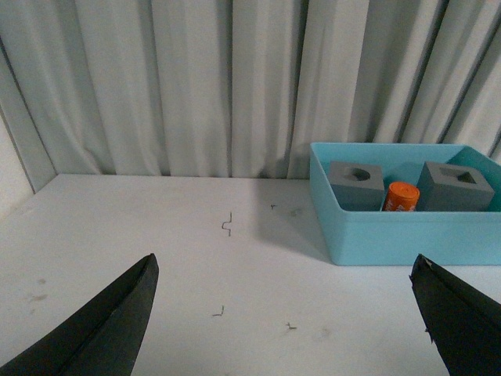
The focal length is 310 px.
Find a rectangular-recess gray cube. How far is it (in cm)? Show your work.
Pixel: (357, 184)
Edges: (331, 186), (383, 186)
Span in the image = 383 - 331 = 52 px
Physical span: about 8.3 cm
Depth = focal length * physical span / span in the image = 310 * 8.3 / 52 = 49.5 cm
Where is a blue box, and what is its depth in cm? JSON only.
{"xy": [361, 238], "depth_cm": 42.6}
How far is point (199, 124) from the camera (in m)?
0.606
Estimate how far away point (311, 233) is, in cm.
52.7
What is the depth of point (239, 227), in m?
0.540
